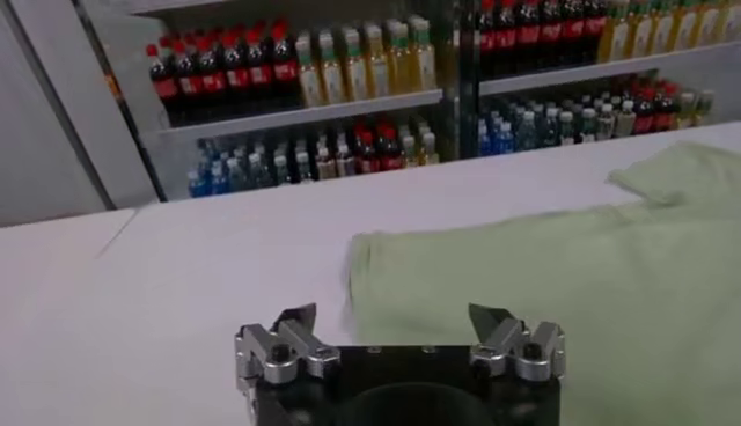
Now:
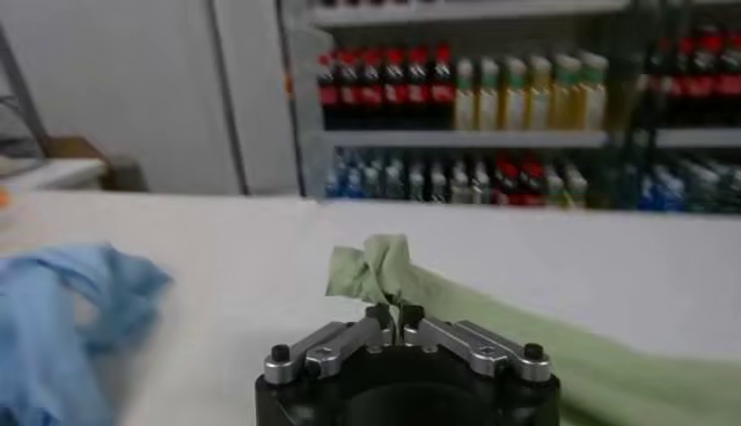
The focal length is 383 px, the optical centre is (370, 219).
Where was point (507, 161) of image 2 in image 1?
[364, 128]
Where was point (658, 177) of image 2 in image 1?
[493, 122]
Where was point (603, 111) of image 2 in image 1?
[434, 70]
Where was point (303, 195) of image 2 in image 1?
[163, 199]
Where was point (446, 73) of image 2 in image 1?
[283, 51]
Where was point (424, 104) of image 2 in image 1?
[269, 85]
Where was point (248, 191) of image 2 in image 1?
[114, 206]
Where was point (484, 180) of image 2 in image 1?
[345, 150]
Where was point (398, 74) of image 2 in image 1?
[236, 57]
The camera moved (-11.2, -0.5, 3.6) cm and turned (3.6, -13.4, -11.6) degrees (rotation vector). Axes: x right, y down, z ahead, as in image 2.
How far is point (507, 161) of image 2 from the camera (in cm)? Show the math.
Match in image 1: (364, 128)
Lens distortion: small
With the camera's turn undone = (364, 128) rotated by (-3.6, 13.4, 11.6) degrees = (470, 161)
Shift in x = 470 − 507 = -37 px
Pixels from centre = 470 − 370 = 100 px
Depth = (focal length × move right − pixels from centre × move ahead) / shift = (383 × (-11.2) − 100 × 3.6) / (-37) = (-4289.6 − 360) / (-37) = -4649.6 / (-37) = 125.7 cm
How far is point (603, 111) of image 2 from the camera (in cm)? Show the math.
Match in image 1: (434, 70)
Lens distortion: small
With the camera's turn undone = (434, 70) rotated by (-3.6, 13.4, 11.6) degrees = (557, 113)
Shift in x = 557 − 603 = -46 px
Pixels from centre = 557 − 370 = 187 px
Depth = (focal length × move right − pixels from centre × move ahead) / shift = (383 × (-11.2) − 187 × 3.6) / (-46) = (-4289.6 − 673.2) / (-46) = -4962.8 / (-46) = 107.9 cm
